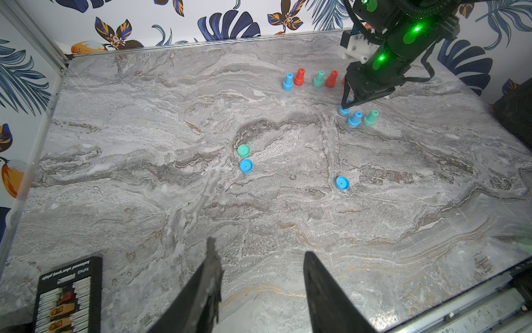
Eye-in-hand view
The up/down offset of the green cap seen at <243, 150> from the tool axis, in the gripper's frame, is 8.0 centimetres down.
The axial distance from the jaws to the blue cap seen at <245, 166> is 26.5 centimetres.
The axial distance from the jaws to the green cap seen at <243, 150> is 29.6 centimetres.
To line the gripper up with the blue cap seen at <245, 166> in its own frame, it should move 3.2 centimetres left and 9.8 centimetres down.
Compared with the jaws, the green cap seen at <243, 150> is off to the left.
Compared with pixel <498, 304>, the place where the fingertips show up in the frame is higher.
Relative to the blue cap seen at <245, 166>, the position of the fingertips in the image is lower.
